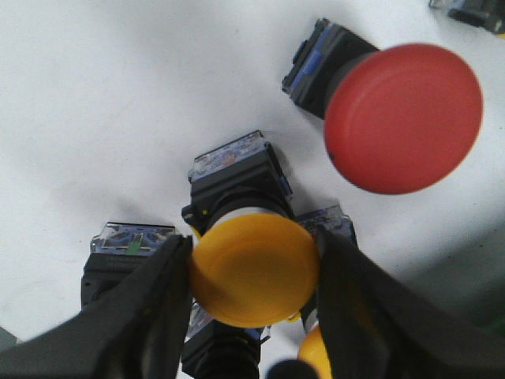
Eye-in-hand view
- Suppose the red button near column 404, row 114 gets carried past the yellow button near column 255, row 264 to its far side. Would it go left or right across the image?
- Left
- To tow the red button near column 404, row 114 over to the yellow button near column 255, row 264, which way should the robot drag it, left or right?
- Left
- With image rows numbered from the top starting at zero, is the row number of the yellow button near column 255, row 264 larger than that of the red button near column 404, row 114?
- Yes
